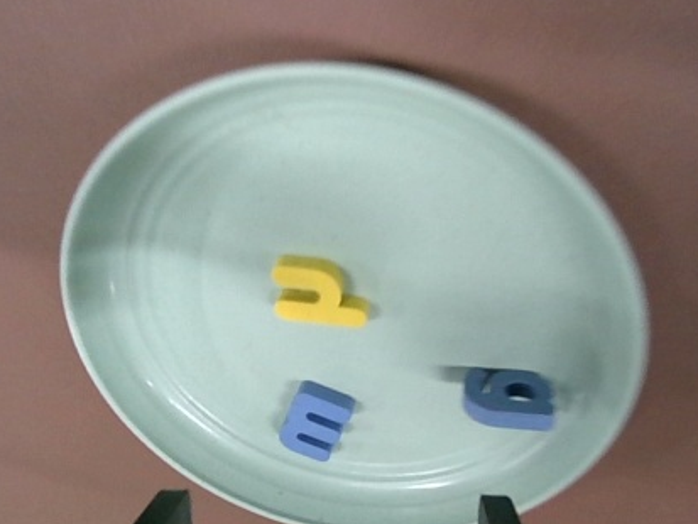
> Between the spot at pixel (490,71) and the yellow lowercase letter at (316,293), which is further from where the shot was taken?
the yellow lowercase letter at (316,293)
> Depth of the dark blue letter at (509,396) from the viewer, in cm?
~24.2 cm
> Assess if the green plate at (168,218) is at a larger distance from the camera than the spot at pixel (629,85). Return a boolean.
true
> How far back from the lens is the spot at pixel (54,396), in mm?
~305 mm
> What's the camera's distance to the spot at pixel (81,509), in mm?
~351 mm
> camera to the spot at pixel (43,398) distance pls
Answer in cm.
~30.8 cm
